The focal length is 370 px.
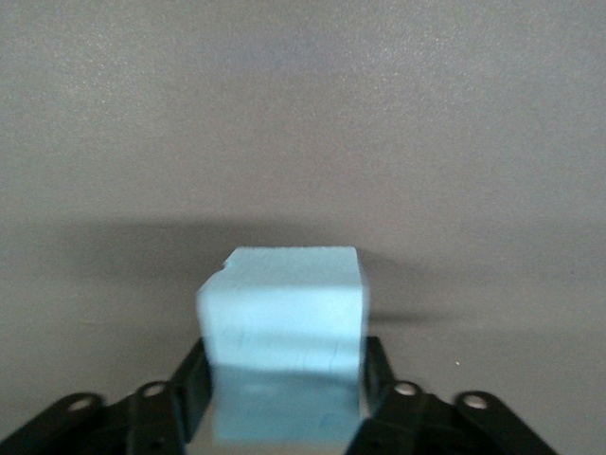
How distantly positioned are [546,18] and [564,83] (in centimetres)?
3.0

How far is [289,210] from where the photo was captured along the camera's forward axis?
18.1cm

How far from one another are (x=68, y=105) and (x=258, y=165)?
0.311 ft

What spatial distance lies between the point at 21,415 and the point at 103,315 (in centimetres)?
8.2

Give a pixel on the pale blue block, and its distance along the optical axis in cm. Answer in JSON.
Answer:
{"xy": [283, 309], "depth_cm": 12.8}

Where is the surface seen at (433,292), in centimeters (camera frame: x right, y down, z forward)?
(6.6, 3.3, 18.8)

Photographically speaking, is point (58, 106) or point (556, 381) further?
point (556, 381)

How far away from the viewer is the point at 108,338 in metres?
0.20

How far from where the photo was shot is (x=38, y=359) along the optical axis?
7.85 inches

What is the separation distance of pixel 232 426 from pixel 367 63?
0.16 meters

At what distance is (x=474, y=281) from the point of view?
0.19 m

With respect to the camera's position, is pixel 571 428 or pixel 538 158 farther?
pixel 571 428

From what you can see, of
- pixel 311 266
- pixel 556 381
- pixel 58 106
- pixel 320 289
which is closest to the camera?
pixel 320 289

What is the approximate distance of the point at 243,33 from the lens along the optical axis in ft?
0.54

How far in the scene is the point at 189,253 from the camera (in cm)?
18.6

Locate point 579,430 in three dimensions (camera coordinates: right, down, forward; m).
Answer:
(0.152, 0.112, 0.202)

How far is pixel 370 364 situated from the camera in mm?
134

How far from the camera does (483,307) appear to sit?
0.19 m
